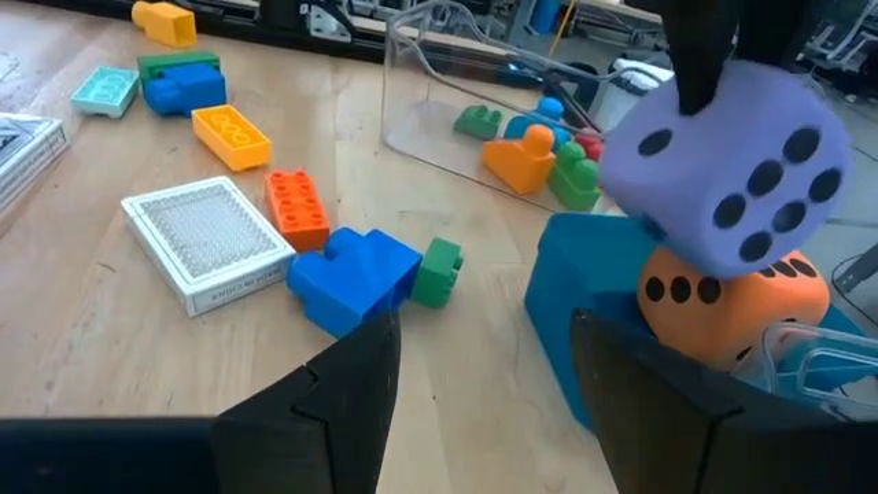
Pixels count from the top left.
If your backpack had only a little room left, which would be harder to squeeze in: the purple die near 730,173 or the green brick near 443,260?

The purple die

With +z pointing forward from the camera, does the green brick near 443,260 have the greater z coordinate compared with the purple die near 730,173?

Yes

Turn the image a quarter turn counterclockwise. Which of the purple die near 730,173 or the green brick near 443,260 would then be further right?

The green brick

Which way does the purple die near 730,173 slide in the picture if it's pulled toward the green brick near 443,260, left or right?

Left

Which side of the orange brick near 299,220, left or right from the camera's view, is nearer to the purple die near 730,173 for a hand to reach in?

Right

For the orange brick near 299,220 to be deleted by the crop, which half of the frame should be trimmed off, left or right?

Left

